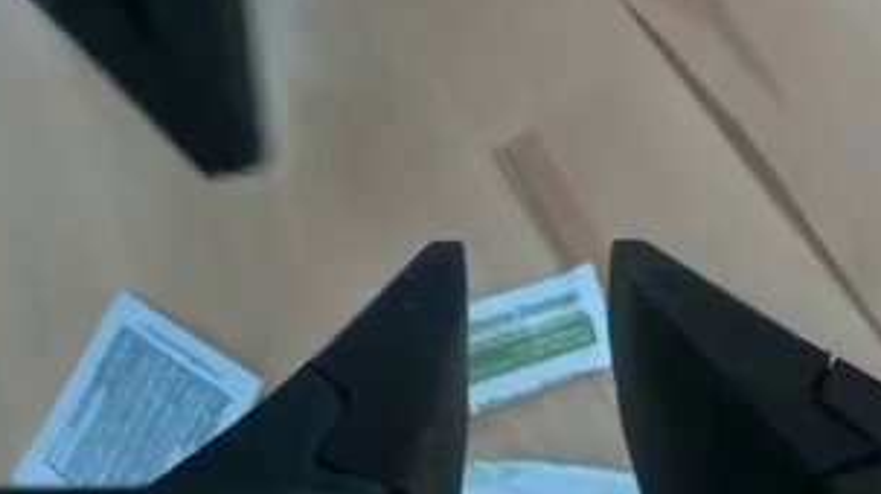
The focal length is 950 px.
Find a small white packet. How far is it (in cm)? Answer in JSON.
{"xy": [542, 324], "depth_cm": 19.4}
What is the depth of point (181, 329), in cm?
21.7
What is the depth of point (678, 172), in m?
0.198
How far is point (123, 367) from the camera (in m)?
0.218
